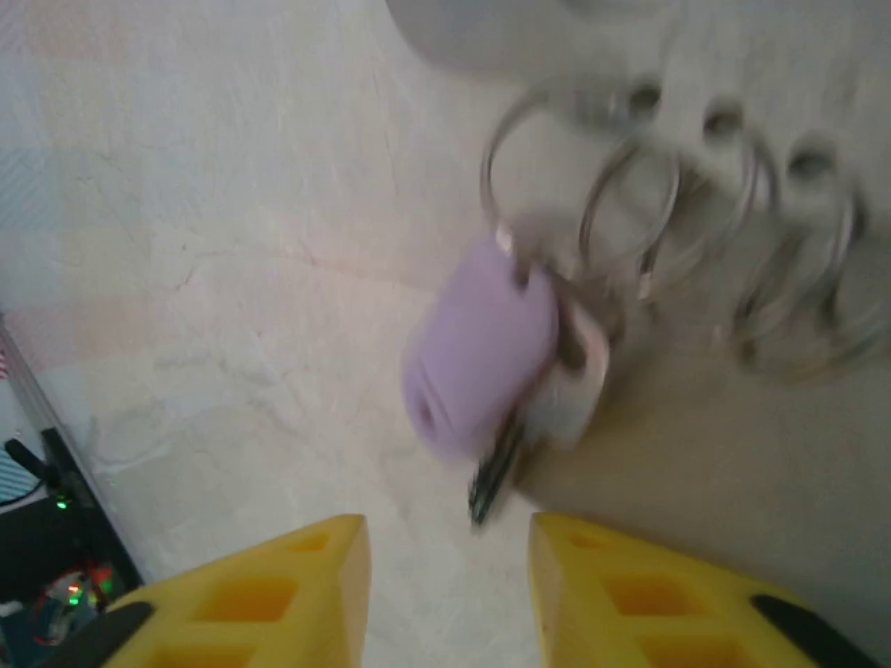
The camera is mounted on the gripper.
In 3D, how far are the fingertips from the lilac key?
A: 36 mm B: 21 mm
A
